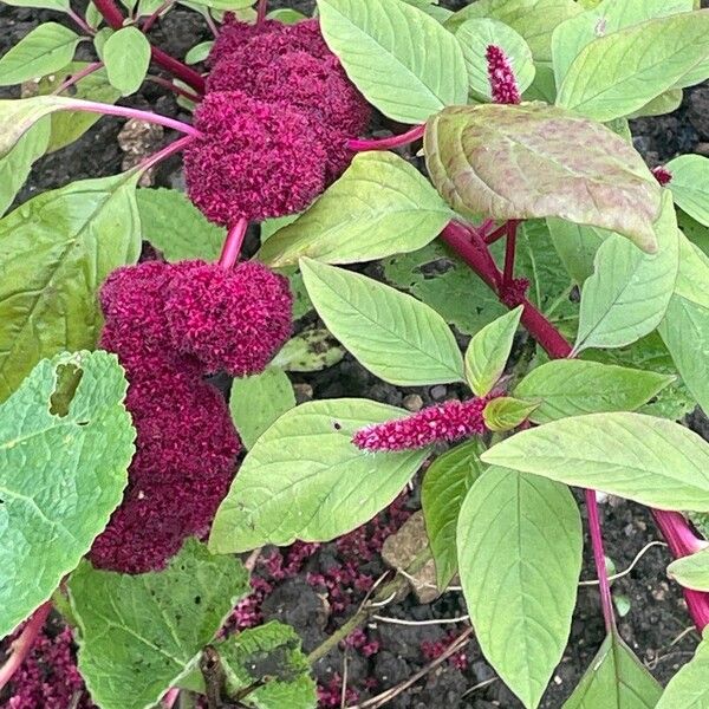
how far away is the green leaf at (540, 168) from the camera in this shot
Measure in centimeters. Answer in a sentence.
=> The green leaf at (540, 168) sits about 56.1 cm away.
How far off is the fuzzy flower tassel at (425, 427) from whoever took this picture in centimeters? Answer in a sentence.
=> It's about 58.1 cm away.
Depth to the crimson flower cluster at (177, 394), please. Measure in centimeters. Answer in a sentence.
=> It's roughly 65.5 cm from the lens.
